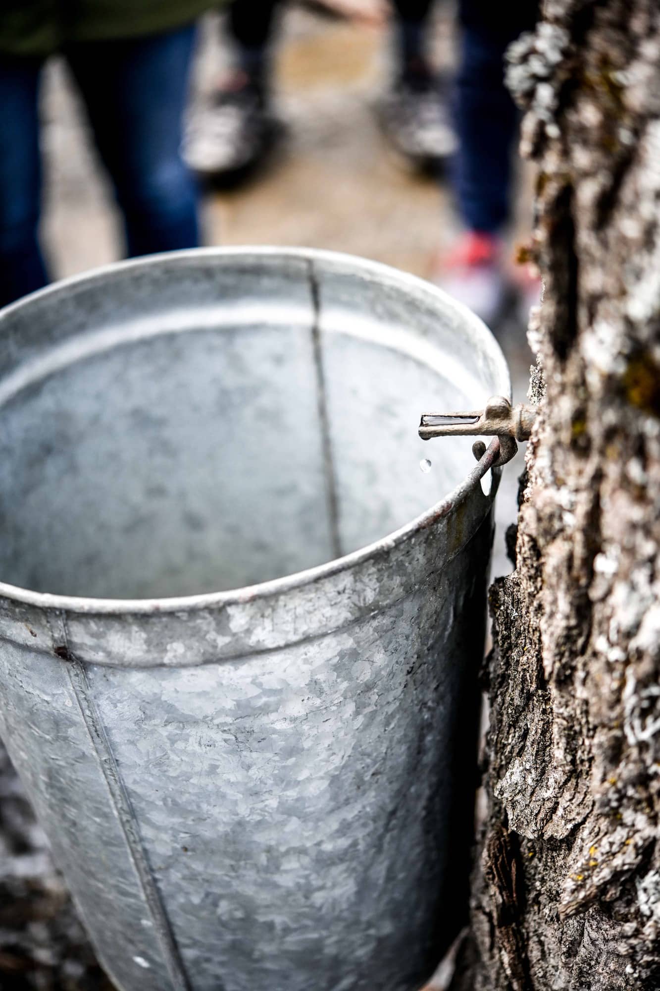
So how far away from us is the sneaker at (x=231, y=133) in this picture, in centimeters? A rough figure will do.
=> roughly 236 centimeters
